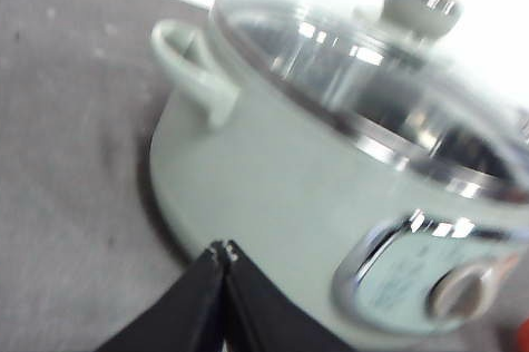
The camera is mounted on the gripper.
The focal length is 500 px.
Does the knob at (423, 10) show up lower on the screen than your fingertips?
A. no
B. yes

A

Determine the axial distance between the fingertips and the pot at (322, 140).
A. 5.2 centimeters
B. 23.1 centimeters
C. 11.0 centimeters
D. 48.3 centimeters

C

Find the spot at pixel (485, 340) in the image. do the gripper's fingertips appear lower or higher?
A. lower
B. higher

B

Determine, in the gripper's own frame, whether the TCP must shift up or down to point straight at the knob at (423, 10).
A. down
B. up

B

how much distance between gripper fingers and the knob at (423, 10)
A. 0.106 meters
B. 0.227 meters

B

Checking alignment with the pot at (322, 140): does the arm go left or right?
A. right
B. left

A

